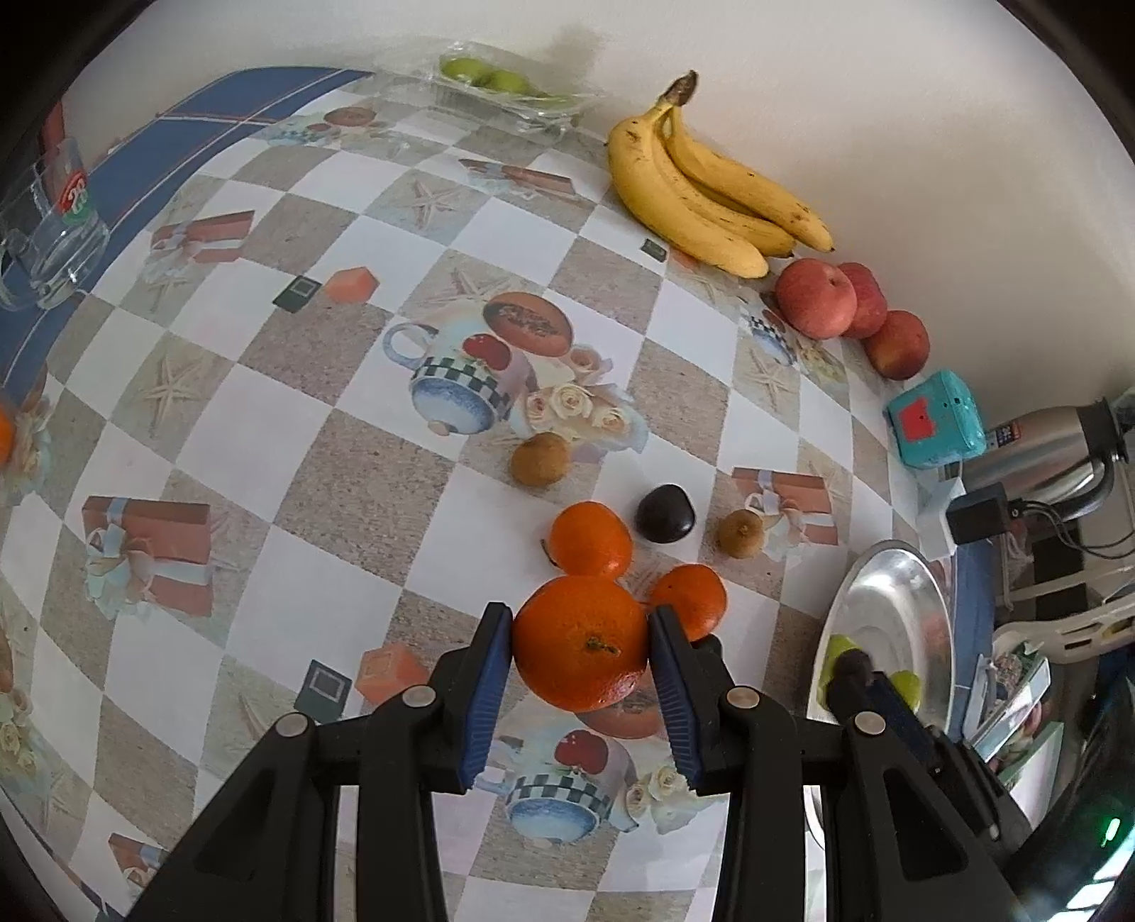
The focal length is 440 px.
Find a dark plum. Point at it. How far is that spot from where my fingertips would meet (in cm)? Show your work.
Where the fingertips would meet: at (573, 612), depth ≈ 13.1 cm
Dark plum: at (664, 513), depth ≈ 20.2 cm
Forward = object depth - fingertip depth = 20.2 - 13.1 = 7.1 cm
Right of the fingertips ≈ 4.2 cm
Down from the fingertips ≈ -2.8 cm
Straight-line distance = √(forward² + right² + down²) = √(7.1² + 4.2² + (-2.8)²) = 8.7 cm
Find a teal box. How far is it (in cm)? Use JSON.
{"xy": [935, 419], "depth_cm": 29.7}
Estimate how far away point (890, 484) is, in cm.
31.9
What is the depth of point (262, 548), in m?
0.150
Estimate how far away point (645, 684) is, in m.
0.194
